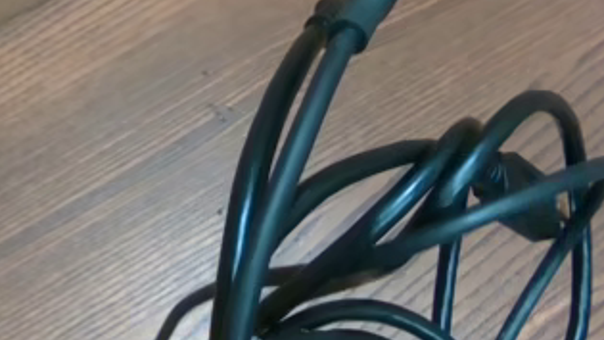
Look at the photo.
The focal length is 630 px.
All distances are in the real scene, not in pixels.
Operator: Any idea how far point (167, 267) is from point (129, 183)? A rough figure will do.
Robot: 63 mm
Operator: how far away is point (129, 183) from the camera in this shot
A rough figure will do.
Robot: 396 mm, roughly.
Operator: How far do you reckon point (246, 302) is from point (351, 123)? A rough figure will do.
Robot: Straight line: 357 mm.
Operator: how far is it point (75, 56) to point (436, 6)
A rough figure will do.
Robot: roughly 269 mm
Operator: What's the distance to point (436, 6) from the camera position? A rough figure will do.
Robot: About 479 mm from the camera.
